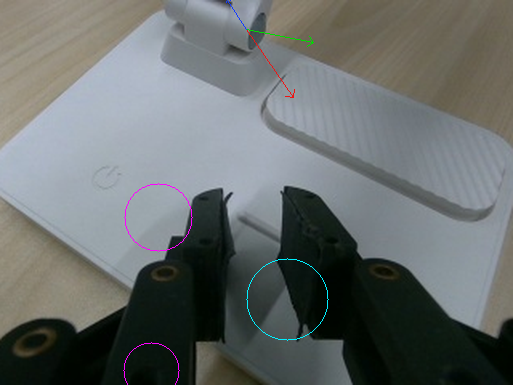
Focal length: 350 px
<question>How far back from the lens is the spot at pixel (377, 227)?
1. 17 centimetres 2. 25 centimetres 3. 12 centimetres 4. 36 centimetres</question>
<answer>3.</answer>
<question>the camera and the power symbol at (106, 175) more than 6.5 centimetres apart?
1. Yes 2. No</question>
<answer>1.</answer>
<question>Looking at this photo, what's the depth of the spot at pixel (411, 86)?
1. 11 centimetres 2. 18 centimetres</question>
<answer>2.</answer>
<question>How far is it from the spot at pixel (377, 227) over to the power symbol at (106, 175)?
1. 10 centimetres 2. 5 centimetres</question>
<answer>1.</answer>
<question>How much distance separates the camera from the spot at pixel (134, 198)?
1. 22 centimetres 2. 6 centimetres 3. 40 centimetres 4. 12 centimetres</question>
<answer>4.</answer>
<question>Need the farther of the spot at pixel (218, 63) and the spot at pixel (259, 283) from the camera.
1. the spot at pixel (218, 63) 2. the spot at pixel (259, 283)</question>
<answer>1.</answer>
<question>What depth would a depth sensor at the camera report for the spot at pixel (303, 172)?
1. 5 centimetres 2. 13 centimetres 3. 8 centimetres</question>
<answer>2.</answer>
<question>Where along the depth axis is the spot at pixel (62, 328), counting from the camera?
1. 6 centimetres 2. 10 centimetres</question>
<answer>1.</answer>
